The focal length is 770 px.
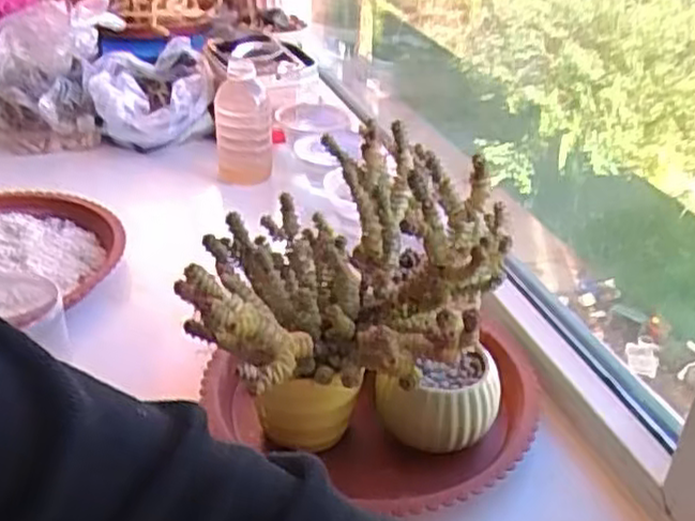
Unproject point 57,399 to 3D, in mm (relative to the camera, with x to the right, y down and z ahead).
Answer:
(-86, 41, 231)

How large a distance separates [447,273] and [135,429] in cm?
27.2

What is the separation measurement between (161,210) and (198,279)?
581mm

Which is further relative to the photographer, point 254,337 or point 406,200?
point 406,200

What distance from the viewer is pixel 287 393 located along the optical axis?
1.689 feet

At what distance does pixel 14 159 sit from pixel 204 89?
0.260m

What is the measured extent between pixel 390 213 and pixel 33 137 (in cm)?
63.0

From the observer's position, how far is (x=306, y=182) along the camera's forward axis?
892 millimetres

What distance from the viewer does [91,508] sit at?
227 millimetres

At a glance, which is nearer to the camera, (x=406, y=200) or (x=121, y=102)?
(x=406, y=200)

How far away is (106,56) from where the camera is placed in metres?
1.039

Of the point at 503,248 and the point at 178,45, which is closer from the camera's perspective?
the point at 503,248

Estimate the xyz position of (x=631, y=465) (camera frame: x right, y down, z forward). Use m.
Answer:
(0.195, 0.142, 0.525)

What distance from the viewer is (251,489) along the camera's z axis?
252mm

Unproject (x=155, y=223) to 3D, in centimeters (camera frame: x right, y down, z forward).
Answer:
(-23.5, -4.6, 95.1)

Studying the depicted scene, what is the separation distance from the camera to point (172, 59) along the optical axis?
41.17 inches

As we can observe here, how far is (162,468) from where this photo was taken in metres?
0.242

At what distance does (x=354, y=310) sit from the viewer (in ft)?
1.659

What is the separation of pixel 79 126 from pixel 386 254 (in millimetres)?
613

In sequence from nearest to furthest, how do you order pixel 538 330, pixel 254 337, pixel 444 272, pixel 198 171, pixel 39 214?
pixel 254 337 < pixel 444 272 < pixel 538 330 < pixel 39 214 < pixel 198 171

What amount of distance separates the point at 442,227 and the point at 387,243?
6.8 centimetres

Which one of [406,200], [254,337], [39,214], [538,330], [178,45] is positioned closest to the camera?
[254,337]

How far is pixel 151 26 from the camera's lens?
110.2cm
